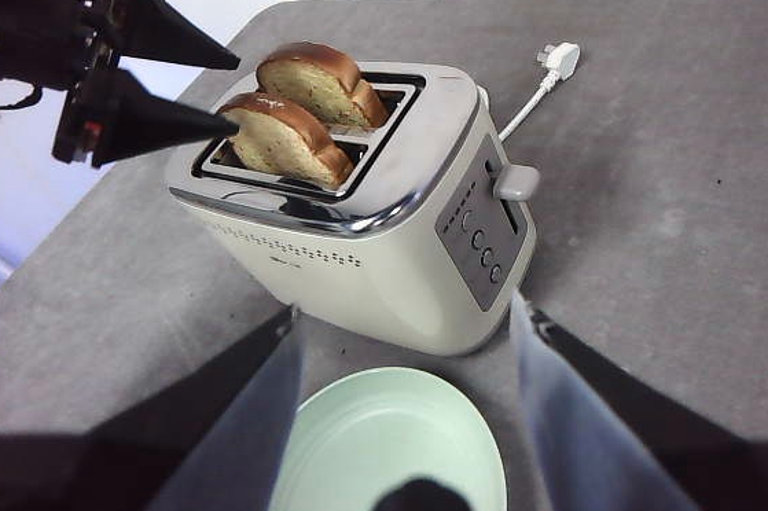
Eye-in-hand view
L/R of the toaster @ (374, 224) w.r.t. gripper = left
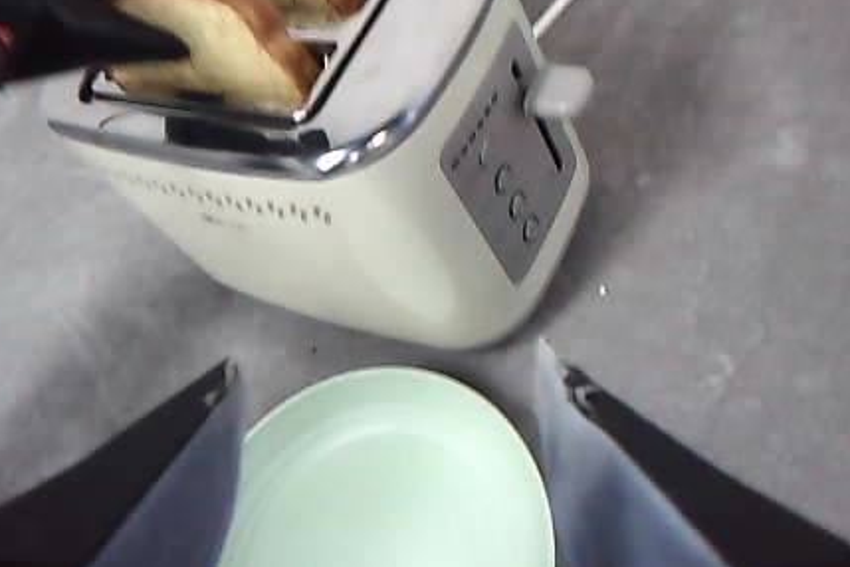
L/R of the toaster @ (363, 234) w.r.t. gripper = left
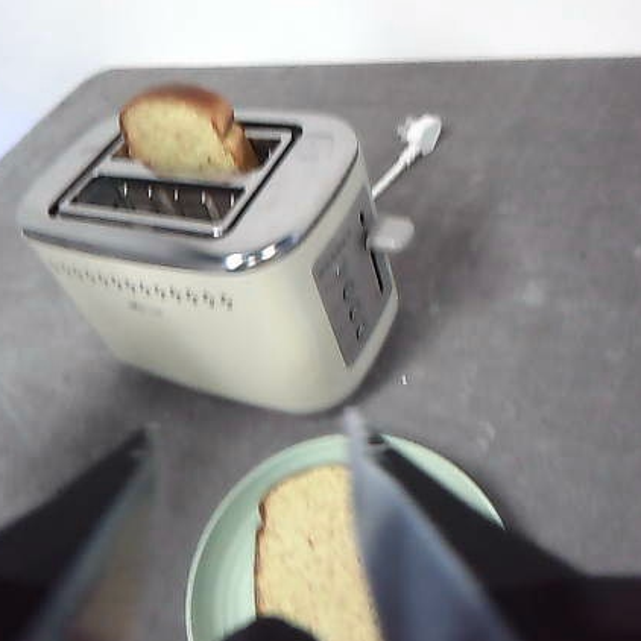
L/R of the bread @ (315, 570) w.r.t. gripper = right
